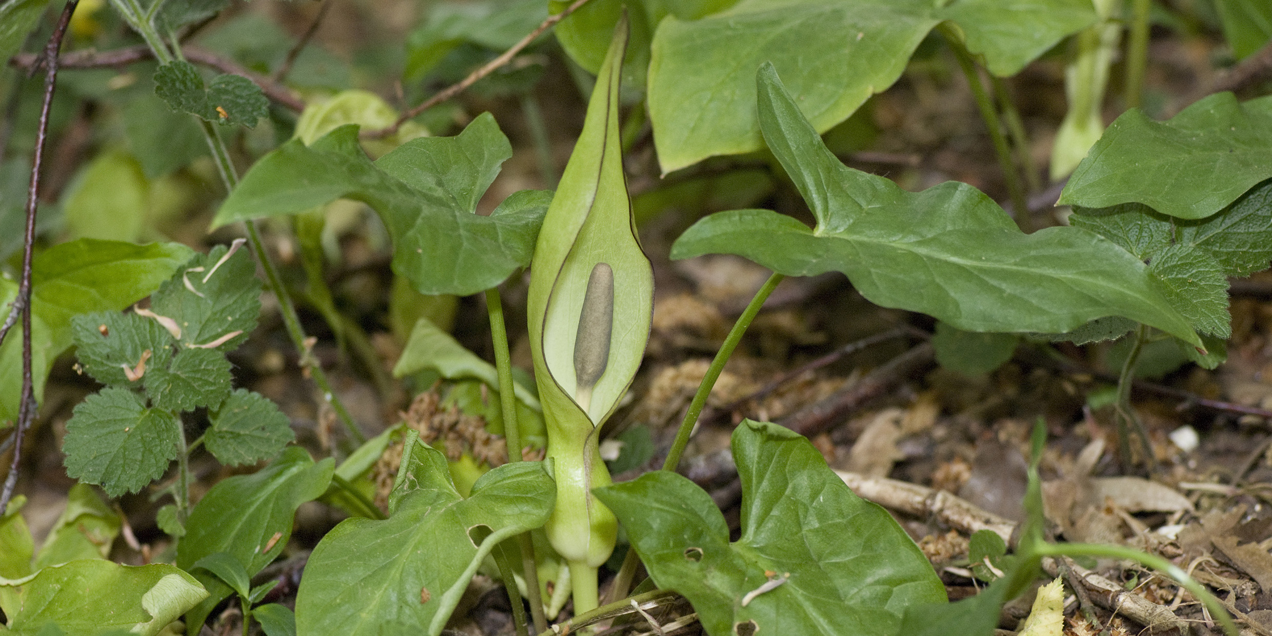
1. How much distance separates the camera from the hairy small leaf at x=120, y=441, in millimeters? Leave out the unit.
321
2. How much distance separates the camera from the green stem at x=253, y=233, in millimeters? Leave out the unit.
373
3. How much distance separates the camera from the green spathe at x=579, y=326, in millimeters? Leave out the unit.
312
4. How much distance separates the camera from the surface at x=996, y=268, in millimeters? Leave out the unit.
286
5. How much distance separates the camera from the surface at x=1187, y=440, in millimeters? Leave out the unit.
403
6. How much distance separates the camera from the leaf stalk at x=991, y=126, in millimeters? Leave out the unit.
422
